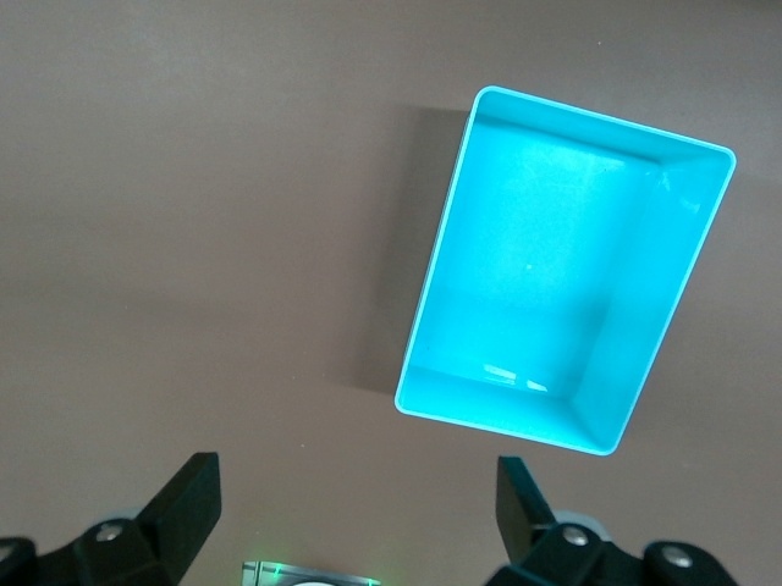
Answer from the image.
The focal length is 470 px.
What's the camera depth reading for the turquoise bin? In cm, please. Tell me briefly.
Roughly 53.1 centimetres.
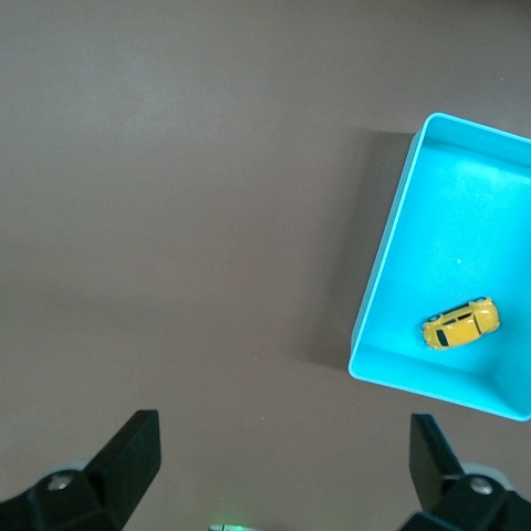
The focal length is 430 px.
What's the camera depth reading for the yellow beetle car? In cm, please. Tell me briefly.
Roughly 57.6 centimetres.
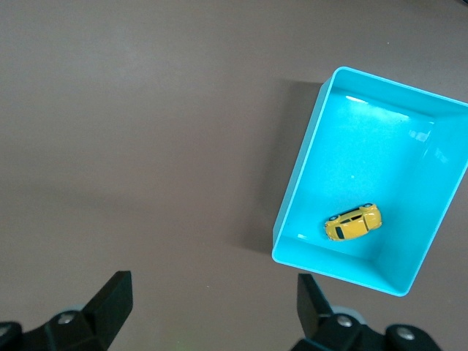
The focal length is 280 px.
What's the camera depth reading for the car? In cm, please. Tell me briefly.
Roughly 51.9 centimetres.
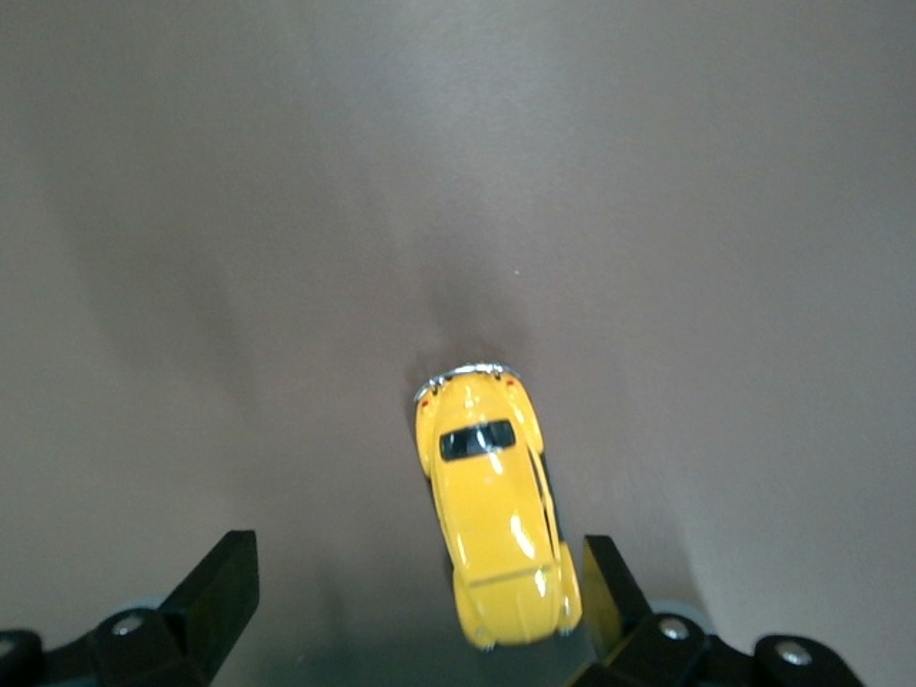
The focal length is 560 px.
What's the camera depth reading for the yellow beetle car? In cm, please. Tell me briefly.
Roughly 19.8 centimetres.
